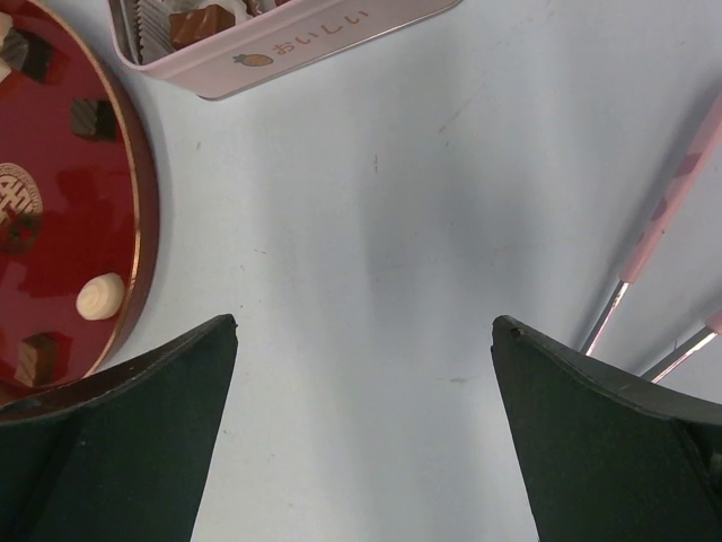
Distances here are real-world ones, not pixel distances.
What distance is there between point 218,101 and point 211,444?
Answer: 8.5 in
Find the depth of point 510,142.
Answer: 8.7 in
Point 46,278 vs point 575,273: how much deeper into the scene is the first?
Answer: 4.4 in
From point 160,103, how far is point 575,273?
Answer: 10.6 in
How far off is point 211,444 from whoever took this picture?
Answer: 5.0 in
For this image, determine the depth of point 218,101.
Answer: 10.7 in
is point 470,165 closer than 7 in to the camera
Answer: no
